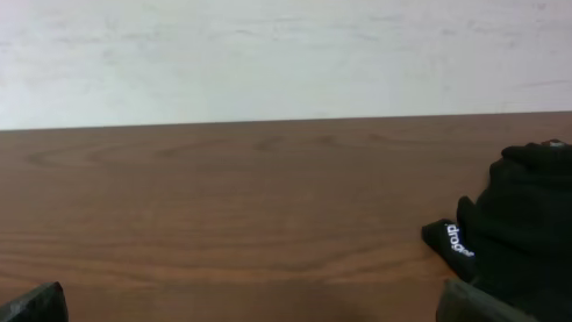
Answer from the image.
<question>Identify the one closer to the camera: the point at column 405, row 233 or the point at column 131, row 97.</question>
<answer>the point at column 405, row 233</answer>
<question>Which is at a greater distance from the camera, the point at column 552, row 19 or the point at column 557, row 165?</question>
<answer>the point at column 552, row 19</answer>
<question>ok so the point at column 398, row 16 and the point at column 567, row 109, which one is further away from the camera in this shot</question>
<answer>the point at column 567, row 109</answer>
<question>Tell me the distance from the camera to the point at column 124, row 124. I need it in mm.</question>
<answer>605 millimeters</answer>
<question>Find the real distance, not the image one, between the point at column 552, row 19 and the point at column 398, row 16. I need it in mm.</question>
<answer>218 millimeters</answer>
